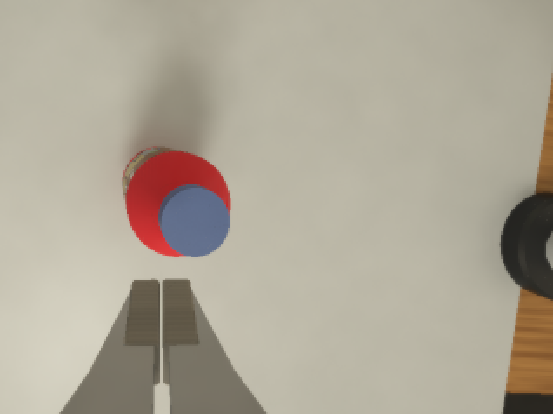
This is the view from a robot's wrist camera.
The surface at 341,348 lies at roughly 0.417 m from the camera.
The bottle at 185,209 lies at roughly 0.190 m from the camera.
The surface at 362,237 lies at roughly 0.409 m from the camera.
